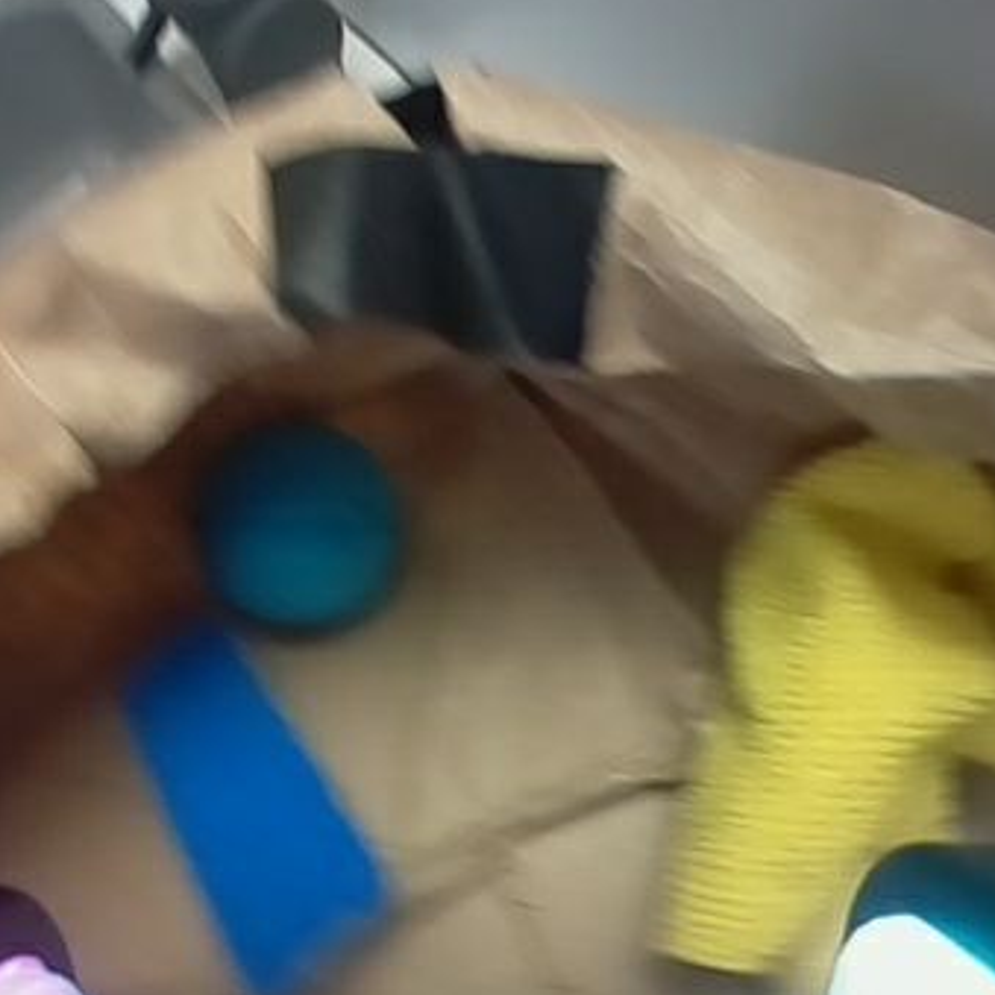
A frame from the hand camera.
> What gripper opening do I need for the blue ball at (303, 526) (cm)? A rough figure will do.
4
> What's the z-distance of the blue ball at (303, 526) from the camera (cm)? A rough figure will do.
18
